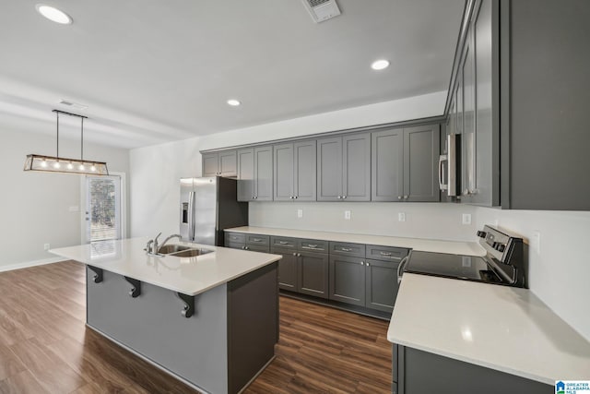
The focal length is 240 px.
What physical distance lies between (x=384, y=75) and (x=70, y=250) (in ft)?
11.9

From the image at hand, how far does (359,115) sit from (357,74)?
38.4 inches

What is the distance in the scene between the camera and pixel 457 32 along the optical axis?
1.91 m

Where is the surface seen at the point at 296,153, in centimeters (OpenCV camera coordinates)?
(2, -65, 368)

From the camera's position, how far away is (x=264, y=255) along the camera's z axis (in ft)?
7.37

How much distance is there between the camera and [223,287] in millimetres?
1661

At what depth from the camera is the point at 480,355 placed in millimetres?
830

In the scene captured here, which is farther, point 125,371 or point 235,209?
point 235,209

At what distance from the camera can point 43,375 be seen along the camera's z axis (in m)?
1.96

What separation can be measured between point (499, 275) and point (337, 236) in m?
1.85

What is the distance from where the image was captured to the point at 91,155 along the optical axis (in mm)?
5656

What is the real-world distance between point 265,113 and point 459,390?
142 inches

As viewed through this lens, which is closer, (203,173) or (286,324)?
(286,324)

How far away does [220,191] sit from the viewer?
394 centimetres

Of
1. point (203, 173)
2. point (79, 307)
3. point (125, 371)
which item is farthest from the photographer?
point (203, 173)

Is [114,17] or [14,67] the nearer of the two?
[114,17]

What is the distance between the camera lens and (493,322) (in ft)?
3.44

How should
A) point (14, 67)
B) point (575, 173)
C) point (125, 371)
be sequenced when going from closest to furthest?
point (575, 173)
point (125, 371)
point (14, 67)

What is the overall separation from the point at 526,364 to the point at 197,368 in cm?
193

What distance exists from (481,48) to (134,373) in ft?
10.1

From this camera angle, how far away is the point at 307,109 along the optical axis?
140 inches

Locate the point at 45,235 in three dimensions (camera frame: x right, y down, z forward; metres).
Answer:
(-5.16, 0.80, 5.05)

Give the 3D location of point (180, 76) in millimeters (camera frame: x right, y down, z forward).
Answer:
(-1207, -1270, 2570)
